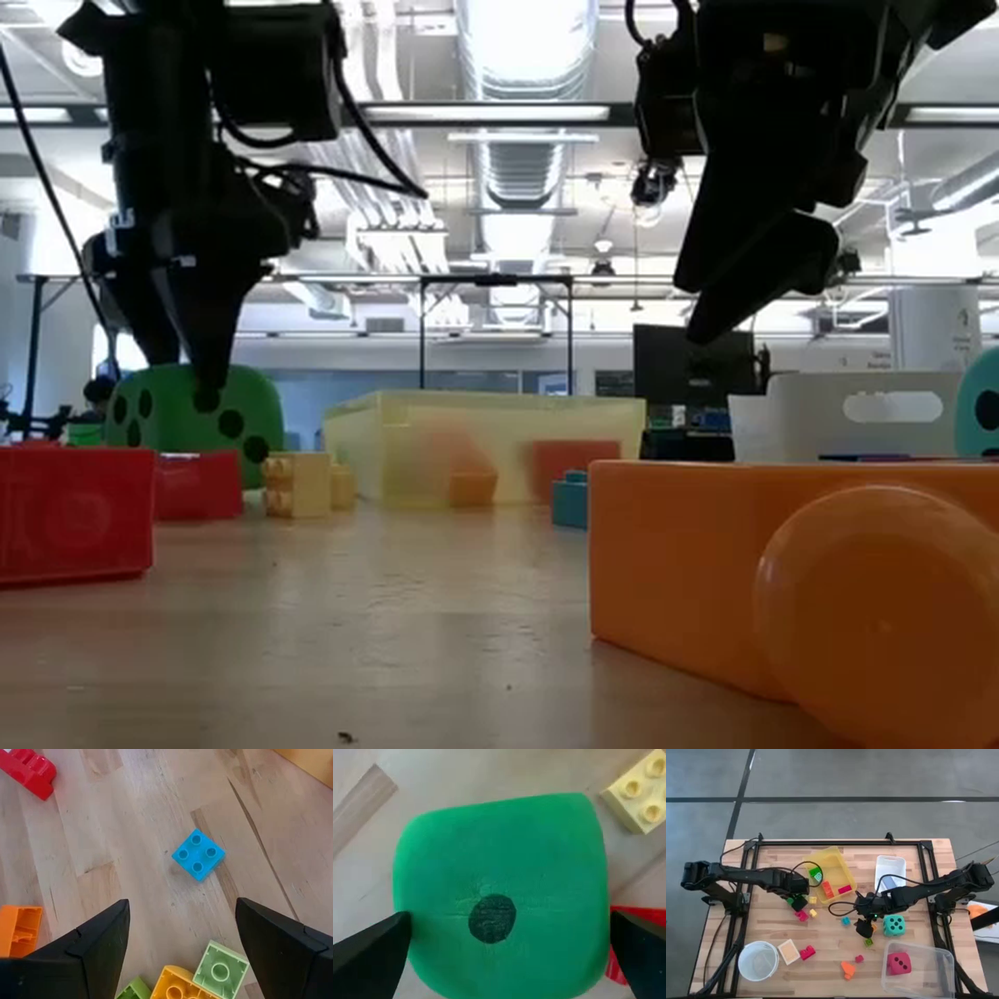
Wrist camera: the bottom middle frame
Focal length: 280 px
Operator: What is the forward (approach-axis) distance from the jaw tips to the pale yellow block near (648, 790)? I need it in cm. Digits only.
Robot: 5.5
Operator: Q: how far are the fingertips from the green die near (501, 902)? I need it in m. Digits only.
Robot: 0.014
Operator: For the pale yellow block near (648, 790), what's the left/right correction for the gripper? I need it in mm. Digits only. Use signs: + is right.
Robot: +74
